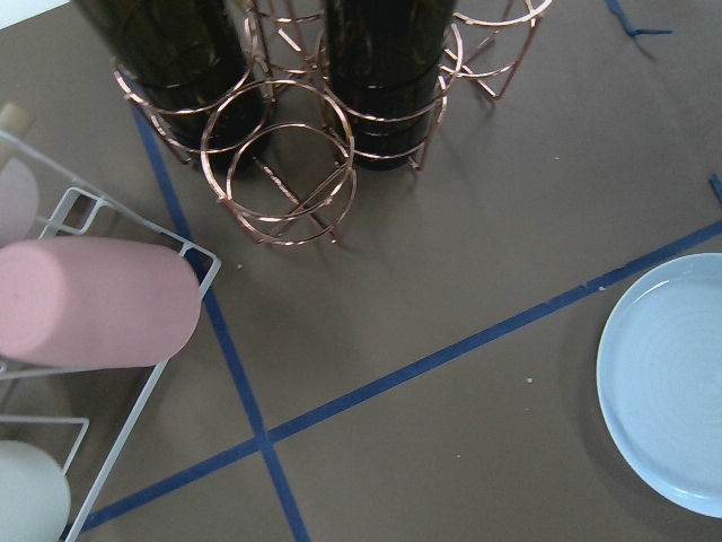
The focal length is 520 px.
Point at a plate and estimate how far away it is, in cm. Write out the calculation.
Location: (660, 344)
Edge pixels: (659, 267), (659, 492)
Apparent span = 492 − 267 = 225 px
True span ≈ 16.3 cm
Depth = focal length × true span / apparent span = 520 × 16.3 / 225 = 37.7 cm
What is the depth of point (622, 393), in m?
0.389
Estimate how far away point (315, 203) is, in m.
0.413
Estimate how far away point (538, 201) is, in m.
0.415
